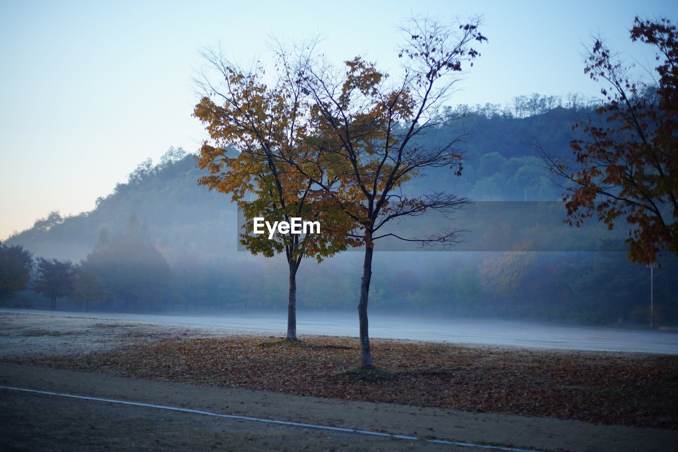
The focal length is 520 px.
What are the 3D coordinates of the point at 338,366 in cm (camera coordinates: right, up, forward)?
(-1, -425, 1584)

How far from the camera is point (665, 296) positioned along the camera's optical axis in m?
69.6

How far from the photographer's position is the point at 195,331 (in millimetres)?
29484

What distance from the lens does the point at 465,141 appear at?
15.4m

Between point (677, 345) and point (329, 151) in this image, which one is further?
point (677, 345)

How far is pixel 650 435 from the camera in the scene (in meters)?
9.22

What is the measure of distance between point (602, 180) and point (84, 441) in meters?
13.7

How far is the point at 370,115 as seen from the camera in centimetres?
1653

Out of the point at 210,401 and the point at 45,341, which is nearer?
the point at 210,401

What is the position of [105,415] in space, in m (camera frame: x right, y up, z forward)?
(-4.57, -3.70, 10.25)

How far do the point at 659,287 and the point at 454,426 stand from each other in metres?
73.0

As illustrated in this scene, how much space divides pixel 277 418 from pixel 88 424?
11.3ft

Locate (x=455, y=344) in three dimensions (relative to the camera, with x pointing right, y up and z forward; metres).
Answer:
(5.34, -5.44, 24.09)

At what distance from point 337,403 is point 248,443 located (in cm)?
374

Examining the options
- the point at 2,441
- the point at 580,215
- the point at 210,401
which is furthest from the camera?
the point at 580,215

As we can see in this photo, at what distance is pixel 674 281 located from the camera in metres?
70.6

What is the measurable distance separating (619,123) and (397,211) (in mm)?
6906

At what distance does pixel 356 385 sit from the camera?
1363 centimetres

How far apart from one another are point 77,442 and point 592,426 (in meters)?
9.08

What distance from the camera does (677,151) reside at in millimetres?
12594

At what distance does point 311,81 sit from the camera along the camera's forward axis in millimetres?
16500

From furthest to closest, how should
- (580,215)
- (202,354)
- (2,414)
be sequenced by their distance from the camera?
(202,354)
(580,215)
(2,414)

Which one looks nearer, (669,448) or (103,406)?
(669,448)
